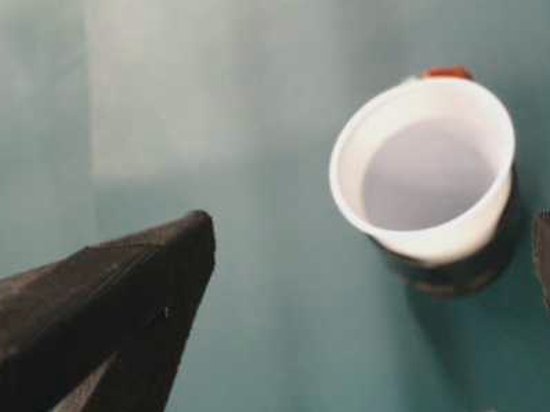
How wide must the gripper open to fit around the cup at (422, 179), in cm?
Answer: Probably around 8.9 cm.
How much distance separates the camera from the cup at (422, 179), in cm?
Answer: Depth: 40.4 cm.
